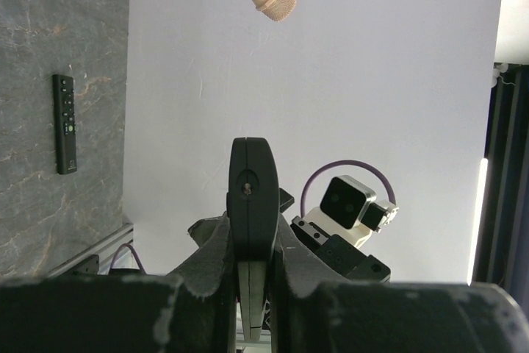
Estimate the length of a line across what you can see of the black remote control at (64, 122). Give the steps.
Physical size ≈ 14.9 cm
Opposite edges: (62, 75), (68, 173)
Size in pixels = √((68 − 62)² + (173 − 75)²) = 98 px
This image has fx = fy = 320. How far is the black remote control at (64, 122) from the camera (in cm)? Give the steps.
Distance from the camera = focal length × physical size ÷ size in pixels = 320 × 14.9 ÷ 98 = 48.7 cm
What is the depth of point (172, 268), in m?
0.858
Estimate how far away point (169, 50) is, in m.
0.798
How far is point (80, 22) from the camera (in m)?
0.528
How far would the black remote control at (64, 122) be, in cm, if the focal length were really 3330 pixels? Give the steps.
Distance from the camera = focal length × physical size ÷ size in pixels = 3330 × 14.9 ÷ 98 = 506.3 cm
